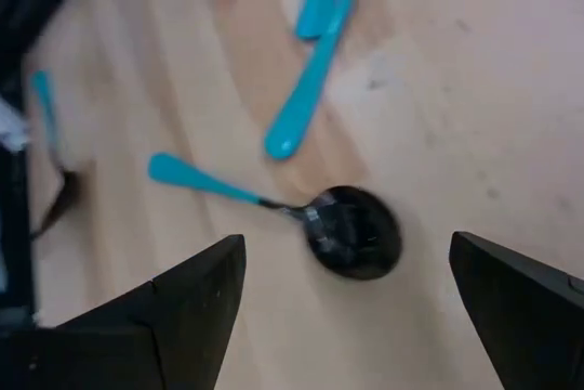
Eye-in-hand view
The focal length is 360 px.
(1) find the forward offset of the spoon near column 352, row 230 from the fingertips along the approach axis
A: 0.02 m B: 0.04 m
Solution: A
